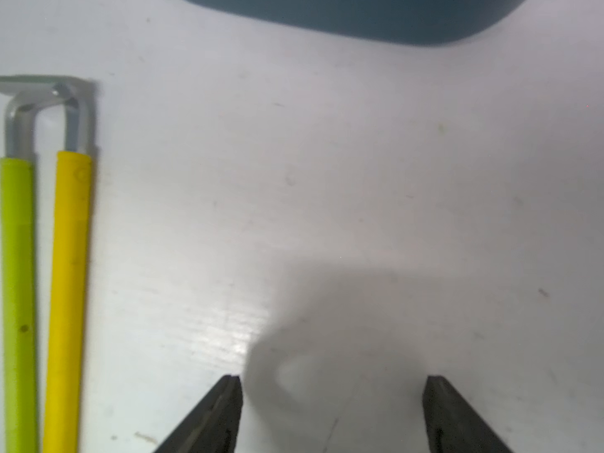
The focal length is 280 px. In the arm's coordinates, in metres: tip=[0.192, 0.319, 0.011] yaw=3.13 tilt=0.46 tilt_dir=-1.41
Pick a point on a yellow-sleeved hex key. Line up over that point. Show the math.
Yellow-sleeved hex key: pixel (37, 92)
Going straight down, the gripper lands at: (328, 380)
Offset right in the image: about -0.113 m
Offset up in the image: about 0.100 m
Image right, in the arm's axes = (cos(yaw), sin(yaw)) = (cos(3.13), sin(3.13)) = (-1.000, 0.012)
Image up, in the arm's axes = (-sin(yaw), cos(yaw)) = (-0.012, -1.000)
Move = offset right * image right + offset up * image up = -0.113 * (-1.000, 0.012) + 0.100 * (-0.012, -1.000) = (0.112, -0.101) m
Target = tip + move = (0.192, 0.319) + (0.112, -0.101) = (0.304, 0.218) m
Length of the move = sqrt(0.112^2 + (-0.101)^2) = 0.151 m
Lined up already (within 0.02 m)? 0.151 >= 0.02, so no
